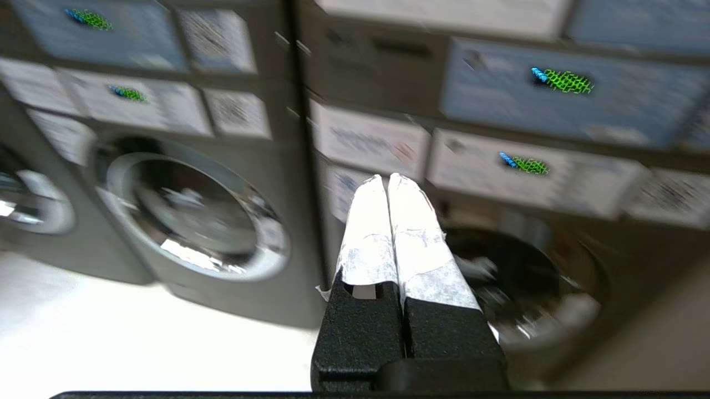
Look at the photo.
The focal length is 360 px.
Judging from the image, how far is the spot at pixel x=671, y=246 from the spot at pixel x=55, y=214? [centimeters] 159.1
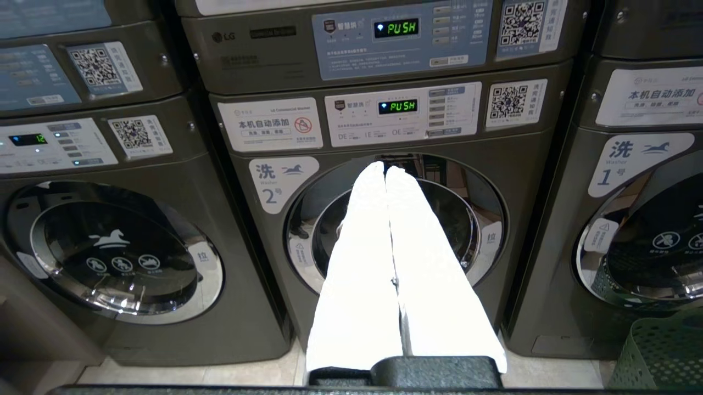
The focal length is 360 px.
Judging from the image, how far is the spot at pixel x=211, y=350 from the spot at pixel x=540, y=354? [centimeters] 110.8
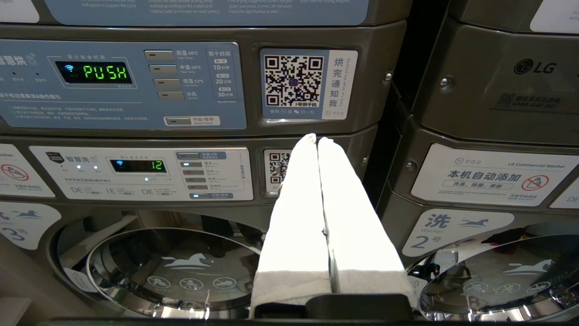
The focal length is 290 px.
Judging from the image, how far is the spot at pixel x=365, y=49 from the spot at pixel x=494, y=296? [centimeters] 73.8
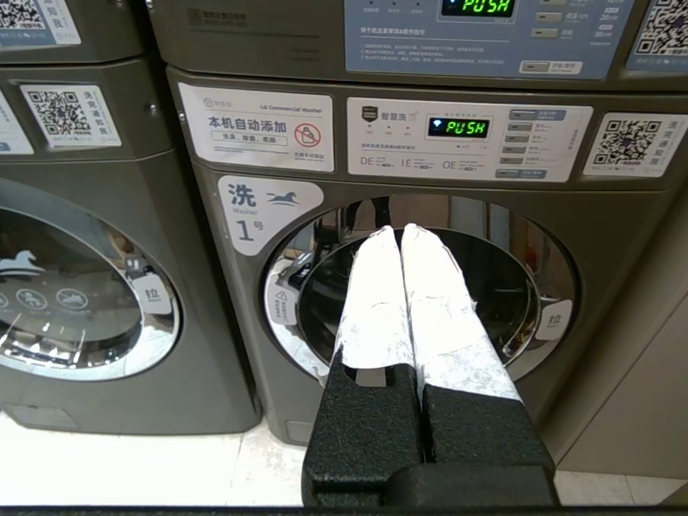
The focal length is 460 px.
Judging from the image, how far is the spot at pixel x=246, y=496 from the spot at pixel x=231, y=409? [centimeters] 21.2
